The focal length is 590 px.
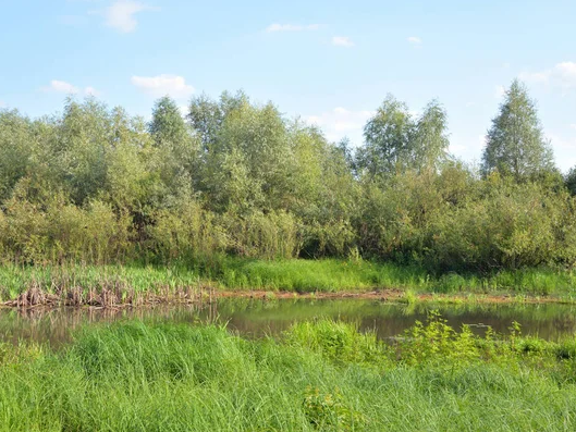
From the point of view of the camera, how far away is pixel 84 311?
18.1 meters

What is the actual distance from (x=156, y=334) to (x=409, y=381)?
14.5 feet

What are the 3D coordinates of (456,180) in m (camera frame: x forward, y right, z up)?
(28.93, 8.18, 1.74)

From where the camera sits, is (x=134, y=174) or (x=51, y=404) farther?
(x=134, y=174)

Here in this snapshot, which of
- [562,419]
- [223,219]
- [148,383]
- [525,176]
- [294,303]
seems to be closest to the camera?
[562,419]

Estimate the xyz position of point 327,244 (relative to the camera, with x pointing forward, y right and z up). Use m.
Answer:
(27.45, 1.81, -1.31)

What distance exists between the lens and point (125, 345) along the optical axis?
9.28m

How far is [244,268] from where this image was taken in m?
24.8

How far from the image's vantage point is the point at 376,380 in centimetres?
759

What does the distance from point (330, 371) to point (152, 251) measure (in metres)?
20.9

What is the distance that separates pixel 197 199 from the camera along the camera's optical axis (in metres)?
29.5

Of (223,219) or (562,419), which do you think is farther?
(223,219)

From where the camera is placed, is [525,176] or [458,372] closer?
[458,372]

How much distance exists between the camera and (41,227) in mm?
24997

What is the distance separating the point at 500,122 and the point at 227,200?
21852 millimetres

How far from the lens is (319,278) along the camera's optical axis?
78.3ft

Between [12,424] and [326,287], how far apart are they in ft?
58.9

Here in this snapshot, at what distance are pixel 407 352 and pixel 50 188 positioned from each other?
24.7 meters

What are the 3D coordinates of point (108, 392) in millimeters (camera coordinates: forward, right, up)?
(6884, -2091, -2053)

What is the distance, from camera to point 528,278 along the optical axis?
877 inches

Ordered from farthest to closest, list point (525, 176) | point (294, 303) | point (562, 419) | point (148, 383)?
point (525, 176)
point (294, 303)
point (148, 383)
point (562, 419)

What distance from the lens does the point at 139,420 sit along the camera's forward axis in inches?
227

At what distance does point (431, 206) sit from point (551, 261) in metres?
6.47
